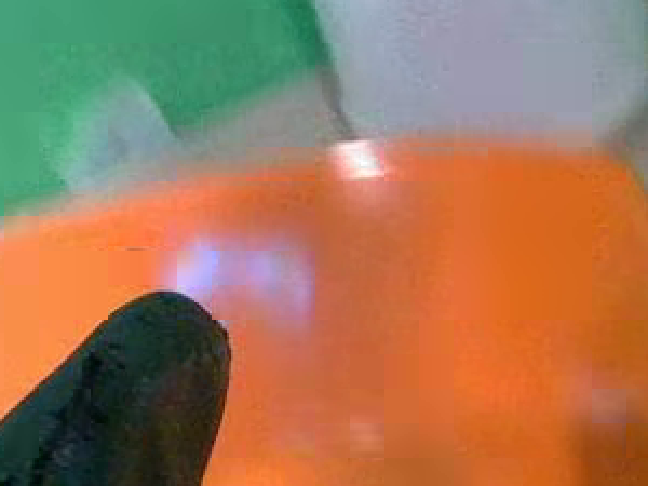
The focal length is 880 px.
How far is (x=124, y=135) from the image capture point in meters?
0.337

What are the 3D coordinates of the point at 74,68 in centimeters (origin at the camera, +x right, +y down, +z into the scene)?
(-8.4, -6.0, 31.9)

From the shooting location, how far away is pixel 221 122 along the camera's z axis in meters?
0.346

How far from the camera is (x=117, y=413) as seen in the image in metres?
0.077

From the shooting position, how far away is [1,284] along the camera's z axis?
0.717 ft

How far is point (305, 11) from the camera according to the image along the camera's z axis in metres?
0.330

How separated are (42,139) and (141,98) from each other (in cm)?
3.7

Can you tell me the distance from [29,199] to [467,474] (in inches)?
8.32

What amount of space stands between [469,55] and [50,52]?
15.0 centimetres

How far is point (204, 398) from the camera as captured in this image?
0.307 ft

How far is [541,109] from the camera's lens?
0.257 metres

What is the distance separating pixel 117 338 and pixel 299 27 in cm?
26.2

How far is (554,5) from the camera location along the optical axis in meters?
0.237

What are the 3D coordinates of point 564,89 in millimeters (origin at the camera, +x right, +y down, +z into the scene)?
(72, -46, 255)

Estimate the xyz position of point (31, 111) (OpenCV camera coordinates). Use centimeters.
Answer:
(-10.0, -4.5, 32.4)

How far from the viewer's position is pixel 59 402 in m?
0.077
